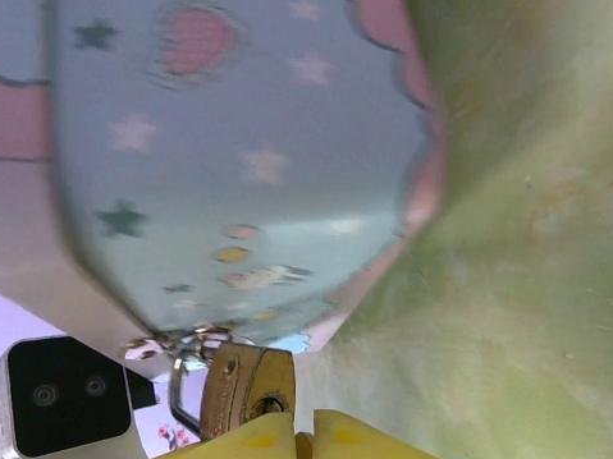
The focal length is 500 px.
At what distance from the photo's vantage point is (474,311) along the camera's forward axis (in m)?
0.12

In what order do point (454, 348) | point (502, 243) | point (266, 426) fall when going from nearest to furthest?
point (266, 426), point (502, 243), point (454, 348)

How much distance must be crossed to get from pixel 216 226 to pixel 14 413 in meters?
0.13

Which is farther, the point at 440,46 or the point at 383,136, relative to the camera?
the point at 440,46

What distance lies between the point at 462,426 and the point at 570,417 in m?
0.04

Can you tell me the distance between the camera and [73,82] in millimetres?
80

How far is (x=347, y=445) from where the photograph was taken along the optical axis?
0.08 m

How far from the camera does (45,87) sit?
79 millimetres

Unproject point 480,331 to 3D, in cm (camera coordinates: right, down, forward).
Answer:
(4.2, 2.5, 12.1)

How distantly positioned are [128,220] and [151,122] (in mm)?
16

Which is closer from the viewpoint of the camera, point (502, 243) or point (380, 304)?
point (502, 243)

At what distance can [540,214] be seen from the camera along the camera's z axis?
10.0 cm

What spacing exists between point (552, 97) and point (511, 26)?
1.9 cm

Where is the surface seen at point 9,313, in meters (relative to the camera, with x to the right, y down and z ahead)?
(-0.411, 0.117, 0.671)

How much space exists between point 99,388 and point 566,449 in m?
0.16

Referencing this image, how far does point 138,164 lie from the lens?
7.9 centimetres

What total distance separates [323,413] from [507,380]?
50mm

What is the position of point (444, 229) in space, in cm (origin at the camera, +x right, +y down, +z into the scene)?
(3.6, 0.0, 13.2)

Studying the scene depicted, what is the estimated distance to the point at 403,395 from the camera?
0.528ft

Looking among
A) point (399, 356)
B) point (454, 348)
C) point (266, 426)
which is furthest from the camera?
point (399, 356)

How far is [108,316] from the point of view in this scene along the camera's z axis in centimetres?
11.3

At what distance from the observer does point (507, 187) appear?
109mm

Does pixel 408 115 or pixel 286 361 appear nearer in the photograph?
pixel 408 115
